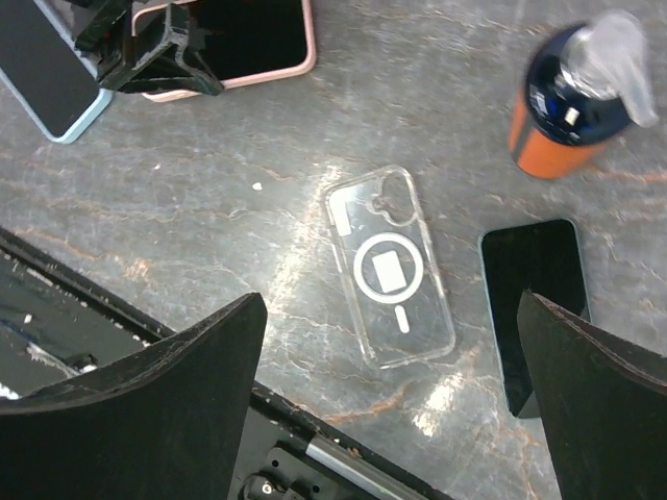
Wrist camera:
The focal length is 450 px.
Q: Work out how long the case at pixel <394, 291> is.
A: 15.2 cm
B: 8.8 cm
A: A: 15.2 cm
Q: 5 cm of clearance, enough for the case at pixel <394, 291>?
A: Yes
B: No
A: B: No
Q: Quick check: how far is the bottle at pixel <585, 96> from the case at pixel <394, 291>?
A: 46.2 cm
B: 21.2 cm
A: B: 21.2 cm
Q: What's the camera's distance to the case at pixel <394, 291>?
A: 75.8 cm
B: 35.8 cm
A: B: 35.8 cm
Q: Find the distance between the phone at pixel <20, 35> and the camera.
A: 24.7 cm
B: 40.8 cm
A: B: 40.8 cm
